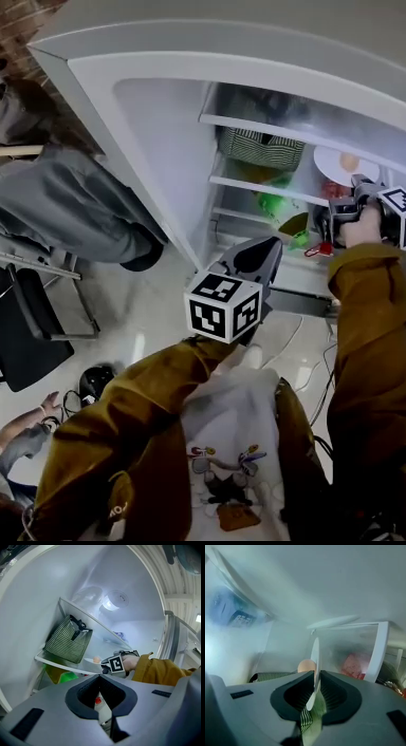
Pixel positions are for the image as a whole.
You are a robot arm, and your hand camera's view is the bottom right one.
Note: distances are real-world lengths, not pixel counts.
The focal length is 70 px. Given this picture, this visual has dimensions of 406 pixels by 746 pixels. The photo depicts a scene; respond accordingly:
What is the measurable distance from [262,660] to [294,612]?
263 millimetres

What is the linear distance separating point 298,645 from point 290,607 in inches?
8.23

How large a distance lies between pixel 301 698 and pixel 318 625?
189 mm

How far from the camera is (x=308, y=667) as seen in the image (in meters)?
0.14

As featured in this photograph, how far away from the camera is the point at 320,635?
0.27 meters

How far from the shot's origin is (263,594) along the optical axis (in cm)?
9.8

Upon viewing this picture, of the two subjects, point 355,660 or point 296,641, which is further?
point 296,641

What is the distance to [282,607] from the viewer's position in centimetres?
15.0

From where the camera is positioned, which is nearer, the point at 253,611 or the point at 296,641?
the point at 253,611

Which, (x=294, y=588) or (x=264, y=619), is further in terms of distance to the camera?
(x=264, y=619)

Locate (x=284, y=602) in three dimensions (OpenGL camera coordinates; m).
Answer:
(-0.043, 0.080, -0.118)

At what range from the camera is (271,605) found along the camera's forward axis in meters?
0.15

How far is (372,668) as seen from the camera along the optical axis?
0.190 feet

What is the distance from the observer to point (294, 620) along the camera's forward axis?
0.871ft

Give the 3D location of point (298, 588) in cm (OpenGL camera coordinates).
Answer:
(-1.1, 6.6, -6.8)

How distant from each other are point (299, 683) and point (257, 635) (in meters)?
0.28

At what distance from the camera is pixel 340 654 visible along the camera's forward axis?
0.20 meters
